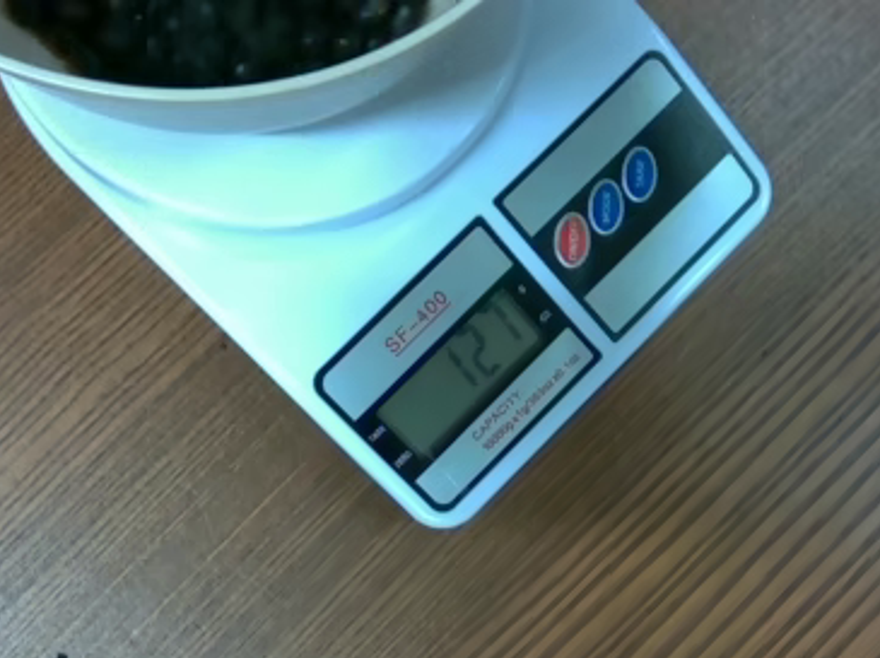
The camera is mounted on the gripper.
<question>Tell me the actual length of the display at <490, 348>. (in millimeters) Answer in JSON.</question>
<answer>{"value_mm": 51}</answer>
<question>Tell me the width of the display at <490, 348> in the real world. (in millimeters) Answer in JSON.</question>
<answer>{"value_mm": 21}</answer>
